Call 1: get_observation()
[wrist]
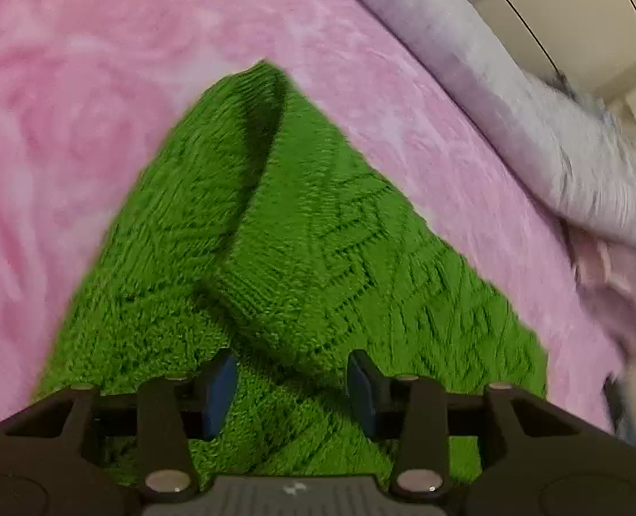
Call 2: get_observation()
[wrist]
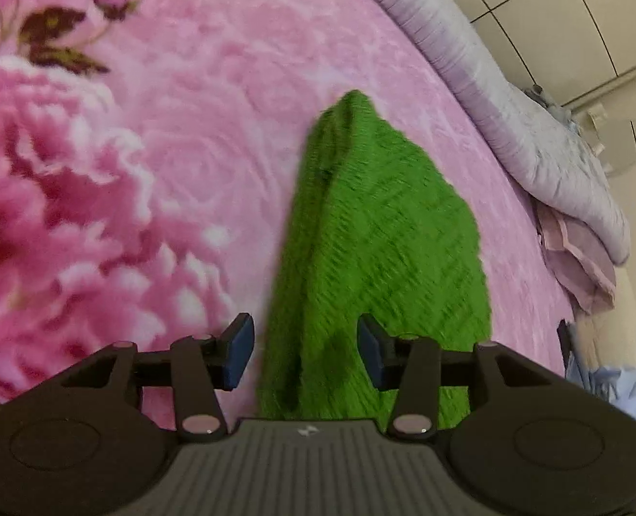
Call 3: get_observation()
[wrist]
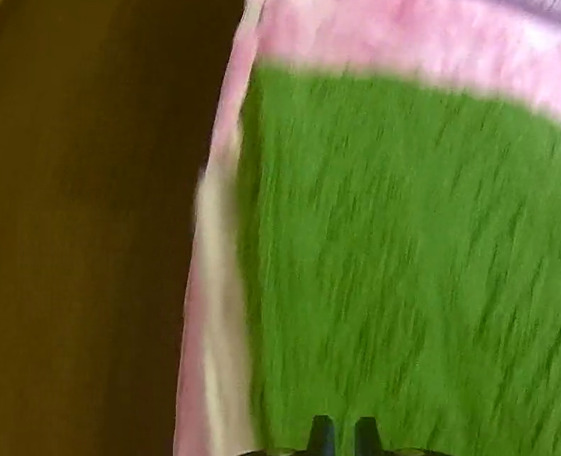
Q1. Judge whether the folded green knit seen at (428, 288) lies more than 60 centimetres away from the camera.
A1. No

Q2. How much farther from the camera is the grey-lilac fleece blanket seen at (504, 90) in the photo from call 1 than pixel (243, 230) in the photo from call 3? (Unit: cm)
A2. 40.7 centimetres

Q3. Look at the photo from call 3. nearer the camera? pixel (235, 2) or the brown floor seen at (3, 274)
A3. The brown floor seen at (3, 274)

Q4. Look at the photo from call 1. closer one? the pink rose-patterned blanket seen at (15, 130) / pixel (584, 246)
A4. The pink rose-patterned blanket seen at (15, 130)

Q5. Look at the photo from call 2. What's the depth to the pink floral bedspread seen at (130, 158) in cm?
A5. 15.3 centimetres

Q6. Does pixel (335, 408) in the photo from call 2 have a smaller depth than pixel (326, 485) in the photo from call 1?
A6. No

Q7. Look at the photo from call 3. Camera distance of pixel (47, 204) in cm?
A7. 103.1 centimetres

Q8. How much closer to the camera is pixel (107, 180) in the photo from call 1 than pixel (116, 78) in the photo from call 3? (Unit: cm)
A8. 102.6 centimetres

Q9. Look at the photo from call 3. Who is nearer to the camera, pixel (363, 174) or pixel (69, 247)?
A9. Pixel (363, 174)

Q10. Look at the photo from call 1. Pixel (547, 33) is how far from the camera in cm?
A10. 165.9 centimetres

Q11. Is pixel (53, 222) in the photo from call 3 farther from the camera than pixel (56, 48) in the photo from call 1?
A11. Yes

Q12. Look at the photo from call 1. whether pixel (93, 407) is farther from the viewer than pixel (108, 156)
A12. No

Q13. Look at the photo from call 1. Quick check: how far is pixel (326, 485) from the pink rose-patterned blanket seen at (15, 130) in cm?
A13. 18.4 centimetres

